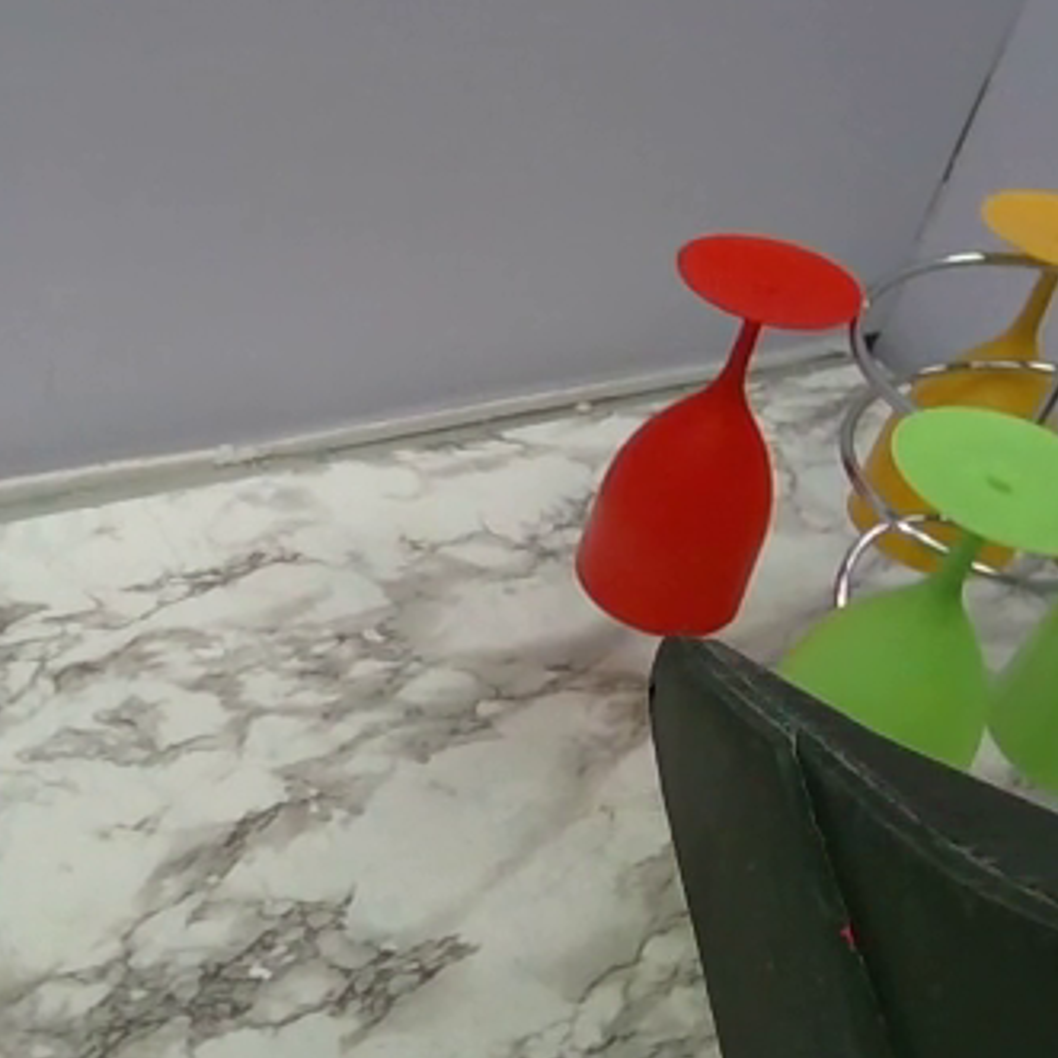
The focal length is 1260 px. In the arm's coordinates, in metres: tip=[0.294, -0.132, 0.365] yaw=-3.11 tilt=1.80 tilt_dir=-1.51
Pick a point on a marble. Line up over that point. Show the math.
Marble: at (282, 950)
Going straight down, the gripper lands: below the picture
Gap right in the picture ≈ 0.024 m
Gap up in the picture ≈ 0.193 m
Picture right, in the arm's axes = (cos(yaw), sin(yaw)) = (cos(-3.11), sin(-3.11)) = (-1.000, -0.032)
Picture up, in the arm's axes = (-sin(yaw), cos(yaw)) = (0.032, -1.000)
Move = gap right × picture right + gap up × picture up = 0.024 × (-1.000, -0.032) + 0.193 × (0.032, -1.000) = (-0.018, -0.194) m
Goal = tip + move = (0.294, -0.132) + (-0.018, -0.194) = (0.276, -0.326) m
Distance to move = √((-0.018)² + (-0.194)²) = 0.195 m
Lined up to begin with (within 0.02 m)? 0.195 ≥ 0.02, so no
